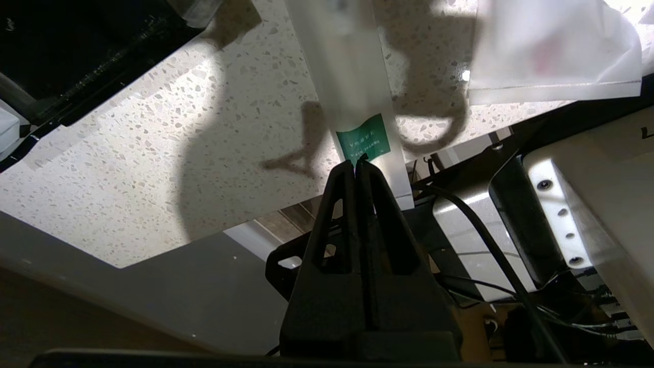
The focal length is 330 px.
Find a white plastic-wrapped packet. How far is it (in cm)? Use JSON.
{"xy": [334, 26], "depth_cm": 14.0}
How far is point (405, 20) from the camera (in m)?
0.148
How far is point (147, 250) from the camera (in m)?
0.336
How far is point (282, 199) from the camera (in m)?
0.251
